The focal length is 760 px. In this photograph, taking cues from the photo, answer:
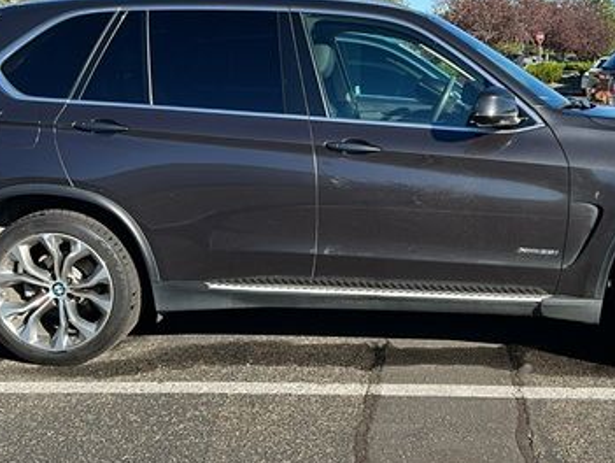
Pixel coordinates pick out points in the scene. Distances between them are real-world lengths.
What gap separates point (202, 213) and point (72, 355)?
101cm

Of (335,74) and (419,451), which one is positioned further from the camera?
(335,74)

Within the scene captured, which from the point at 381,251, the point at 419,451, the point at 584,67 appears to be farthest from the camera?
the point at 584,67

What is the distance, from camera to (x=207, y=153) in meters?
3.80

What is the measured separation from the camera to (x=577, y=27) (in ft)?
139

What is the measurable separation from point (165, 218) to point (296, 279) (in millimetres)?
729

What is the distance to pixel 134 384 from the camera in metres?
3.80

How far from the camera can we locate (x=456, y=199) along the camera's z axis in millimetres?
3637

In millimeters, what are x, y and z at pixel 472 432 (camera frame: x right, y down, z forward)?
(709, 861, 3237)

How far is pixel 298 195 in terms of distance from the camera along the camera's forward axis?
3745mm

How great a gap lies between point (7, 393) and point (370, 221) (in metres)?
1.91

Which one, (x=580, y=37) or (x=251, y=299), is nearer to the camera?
(x=251, y=299)

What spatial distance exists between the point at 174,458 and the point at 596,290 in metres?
2.14

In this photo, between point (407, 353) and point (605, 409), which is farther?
point (407, 353)

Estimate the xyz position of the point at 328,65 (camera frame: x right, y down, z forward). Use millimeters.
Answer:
(109, -852, 3866)

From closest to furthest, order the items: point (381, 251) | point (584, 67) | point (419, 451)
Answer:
point (419, 451)
point (381, 251)
point (584, 67)

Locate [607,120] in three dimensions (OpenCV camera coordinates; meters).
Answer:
(1.49, -0.55, 3.64)

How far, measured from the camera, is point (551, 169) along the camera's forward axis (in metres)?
3.59

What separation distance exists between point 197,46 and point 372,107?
97cm

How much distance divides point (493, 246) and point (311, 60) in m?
1.31

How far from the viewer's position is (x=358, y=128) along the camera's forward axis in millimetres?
3705

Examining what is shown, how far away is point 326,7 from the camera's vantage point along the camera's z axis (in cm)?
389

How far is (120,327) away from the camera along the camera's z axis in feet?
13.1
